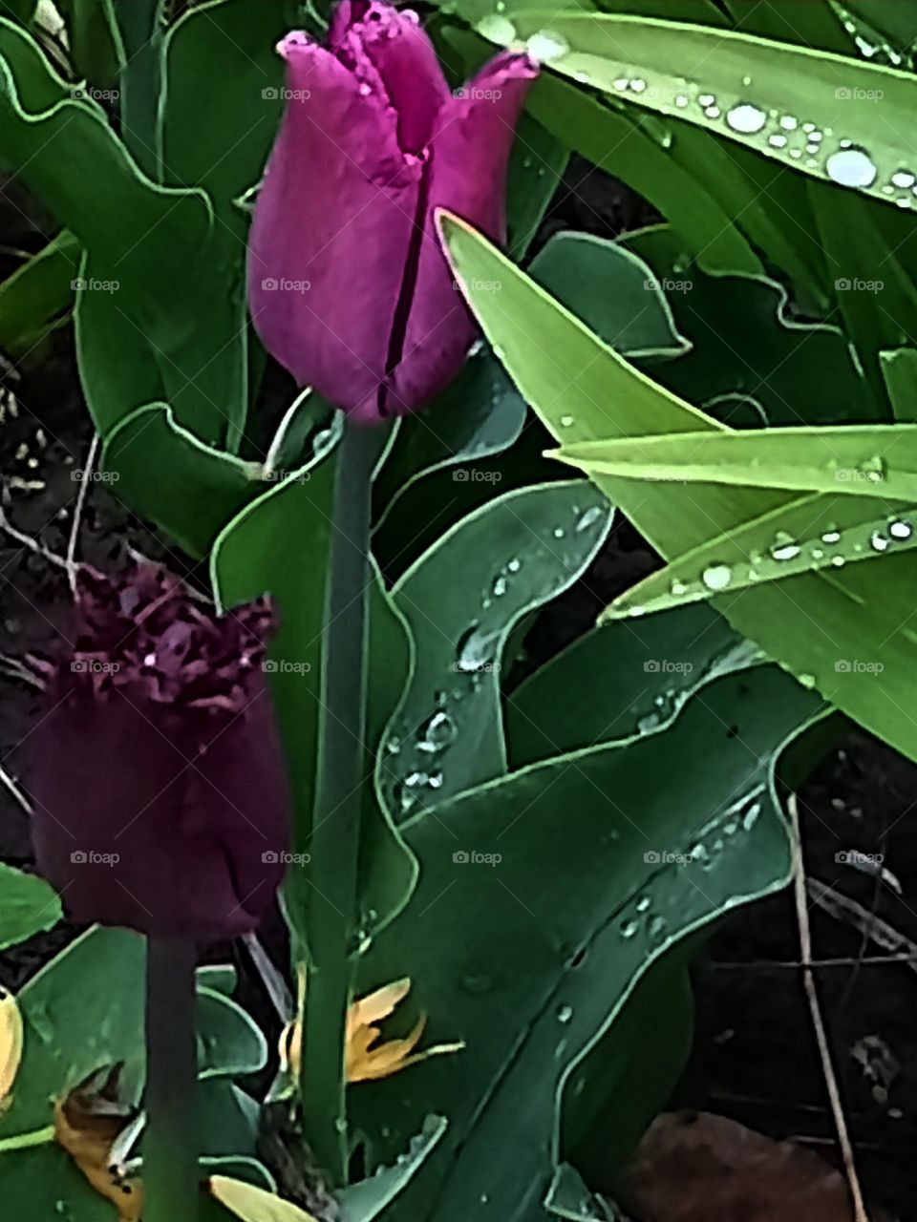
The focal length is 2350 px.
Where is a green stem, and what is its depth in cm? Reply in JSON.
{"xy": [337, 802], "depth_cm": 41.0}
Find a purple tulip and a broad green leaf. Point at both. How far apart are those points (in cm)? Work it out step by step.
Purple tulip: pixel (161, 763), depth ≈ 34.6 cm
Broad green leaf: pixel (477, 636), depth ≈ 48.9 cm
Difference in the image plane ≈ 5.1 cm
Depth difference = 48.9 - 34.6 = 14.3 cm
Distance = sqrt(difference in the image plane^2 + depth difference^2) = sqrt(5.1^2 + 14.3^2) = 15.2 cm
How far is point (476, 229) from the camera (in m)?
0.382
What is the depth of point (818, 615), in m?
0.380
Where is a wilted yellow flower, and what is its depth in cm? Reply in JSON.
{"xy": [368, 1038], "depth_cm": 45.9}
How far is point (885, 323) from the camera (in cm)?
49.6
